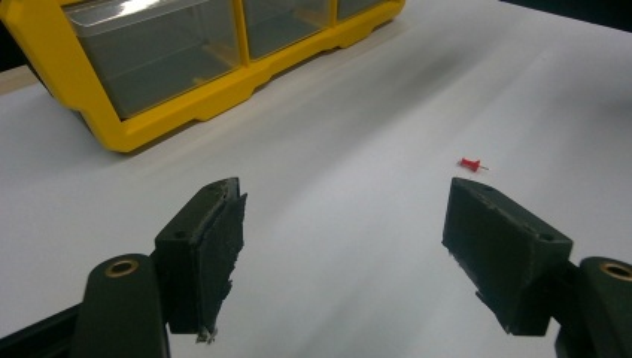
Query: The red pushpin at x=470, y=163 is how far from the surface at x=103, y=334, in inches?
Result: My estimate is 10.1in.
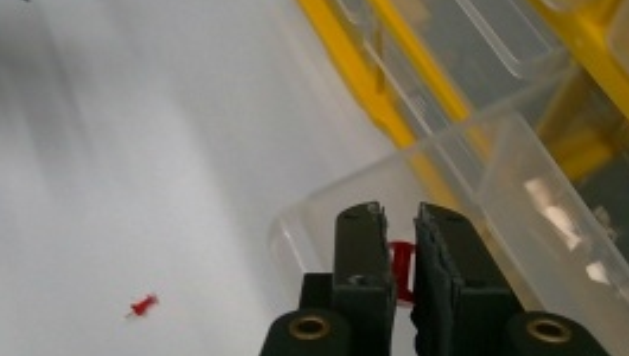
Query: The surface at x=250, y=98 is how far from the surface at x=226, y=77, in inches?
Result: My estimate is 1.1in.
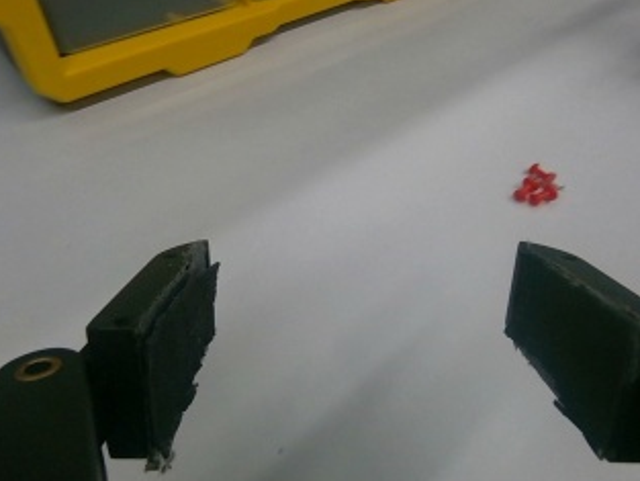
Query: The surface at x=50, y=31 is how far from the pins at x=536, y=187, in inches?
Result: My estimate is 10.3in.
